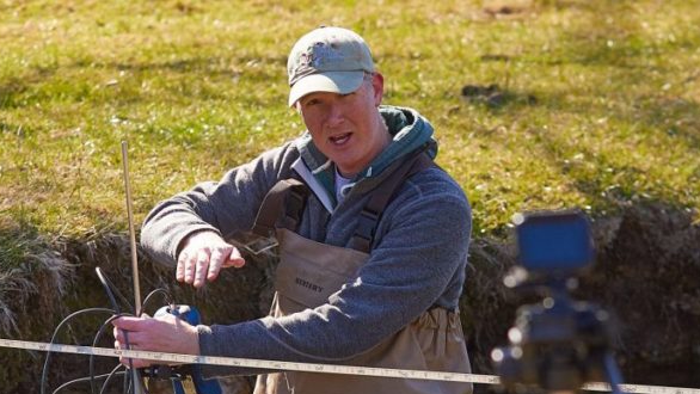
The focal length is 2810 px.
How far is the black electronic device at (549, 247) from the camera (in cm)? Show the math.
Opposite edges: (516, 243), (593, 243)
Real span ≈ 13.3 cm
Span in the image = 593 - 516 = 77 px
Depth = focal length * real span / span in the image = 2810 * 13.3 / 77 = 485.4 cm
